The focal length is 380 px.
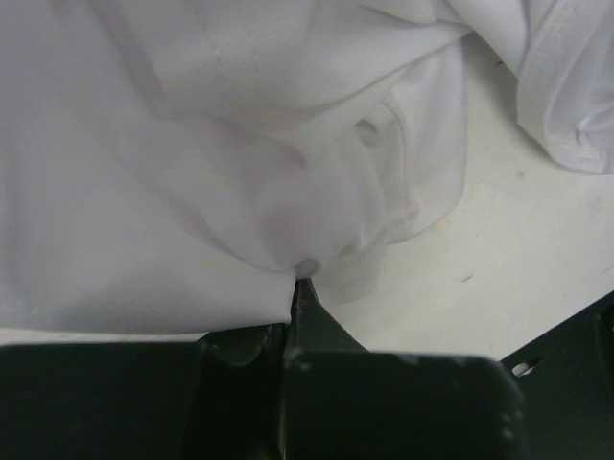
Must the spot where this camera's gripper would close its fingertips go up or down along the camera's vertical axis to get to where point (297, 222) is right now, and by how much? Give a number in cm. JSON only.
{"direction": "up", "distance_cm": 2.1}

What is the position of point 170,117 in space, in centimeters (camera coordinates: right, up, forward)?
(-4.7, 4.0, 13.0)

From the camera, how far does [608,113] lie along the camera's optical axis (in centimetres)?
16.9

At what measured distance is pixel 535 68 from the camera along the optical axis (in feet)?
0.479

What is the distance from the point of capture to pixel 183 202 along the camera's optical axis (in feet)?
0.437

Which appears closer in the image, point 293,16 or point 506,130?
point 293,16

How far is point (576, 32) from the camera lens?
0.138m

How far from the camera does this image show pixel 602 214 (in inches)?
8.08

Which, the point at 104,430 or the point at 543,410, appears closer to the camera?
the point at 104,430

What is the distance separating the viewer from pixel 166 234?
12.9 cm

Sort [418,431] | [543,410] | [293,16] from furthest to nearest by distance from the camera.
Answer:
[543,410] → [293,16] → [418,431]

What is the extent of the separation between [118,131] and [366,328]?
0.132 m

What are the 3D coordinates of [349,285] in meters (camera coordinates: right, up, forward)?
(0.020, -0.022, 0.167)

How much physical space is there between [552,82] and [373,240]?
0.310ft

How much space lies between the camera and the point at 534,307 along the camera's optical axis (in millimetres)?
206

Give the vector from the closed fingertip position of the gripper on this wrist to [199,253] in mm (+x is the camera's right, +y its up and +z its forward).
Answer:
(-31, 11, -22)

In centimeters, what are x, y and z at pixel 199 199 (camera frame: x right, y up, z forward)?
(-3.8, 1.2, 13.4)

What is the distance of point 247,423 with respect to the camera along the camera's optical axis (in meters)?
0.057

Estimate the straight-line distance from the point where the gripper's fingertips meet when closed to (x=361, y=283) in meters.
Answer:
0.036

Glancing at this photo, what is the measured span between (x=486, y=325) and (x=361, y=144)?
0.122 m

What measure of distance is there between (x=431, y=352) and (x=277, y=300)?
119 mm

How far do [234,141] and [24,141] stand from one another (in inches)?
2.69

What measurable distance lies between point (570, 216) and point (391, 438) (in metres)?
0.218

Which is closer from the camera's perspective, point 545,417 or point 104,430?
point 104,430

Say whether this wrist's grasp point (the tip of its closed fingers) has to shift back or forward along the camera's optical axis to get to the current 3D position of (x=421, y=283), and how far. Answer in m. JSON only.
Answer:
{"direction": "forward", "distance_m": 0.031}

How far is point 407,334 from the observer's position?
0.185 m

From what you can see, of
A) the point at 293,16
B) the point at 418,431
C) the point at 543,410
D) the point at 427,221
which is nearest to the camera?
the point at 418,431
